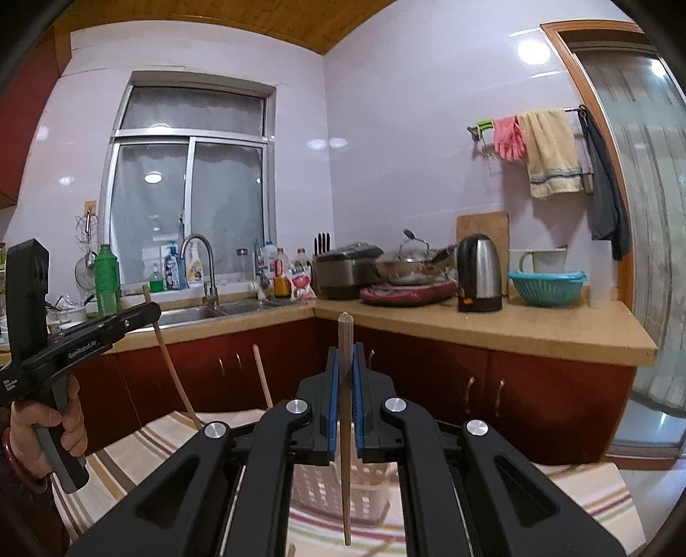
Prompt: Give me the direct distance from the basket at (335,484) to the point at (282,211). (in cm)
Response: 159.6

Prompt: What's the distance from my viewpoint to the stick at (263,377)? (in cm)
Response: 36.2

Prompt: which of the point at (282,211) and the basket at (335,484) does the camera see from farther away
Response: point at (282,211)

Prompt: Could you estimate how far the point at (326,261) is from the camera? (in cm)
Response: 119.1

Prompt: From this vantage point, how far off is the point at (353,304)? (in cm)
Response: 106.3

Prompt: Hey, which is nearer the camera, the point at (416,223) or the point at (553,176)?
Response: point at (553,176)

Prompt: So how far is the stick at (263,377) from the point at (416,223)? (in cm)
Response: 118.8

Prompt: When you look at this photo, can you tell me which of the two, the point at (463,306) or the point at (462,220), is positioned farther away from the camera that took it?
Response: point at (462,220)

